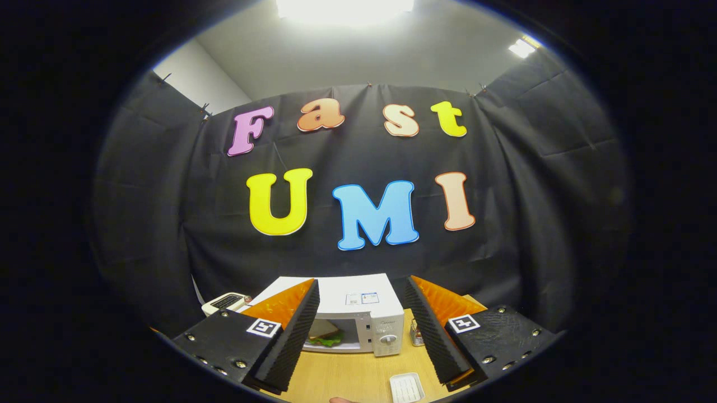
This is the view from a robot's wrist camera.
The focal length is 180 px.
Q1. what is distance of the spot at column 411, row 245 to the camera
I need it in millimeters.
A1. 737 millimeters

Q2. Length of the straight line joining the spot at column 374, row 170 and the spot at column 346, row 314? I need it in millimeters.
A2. 623 millimeters

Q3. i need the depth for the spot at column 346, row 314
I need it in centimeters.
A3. 35.5 centimeters

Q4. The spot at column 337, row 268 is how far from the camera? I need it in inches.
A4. 28.1 inches

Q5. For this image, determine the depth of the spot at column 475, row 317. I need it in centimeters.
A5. 6.0 centimeters

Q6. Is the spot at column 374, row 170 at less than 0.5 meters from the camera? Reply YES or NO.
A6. NO

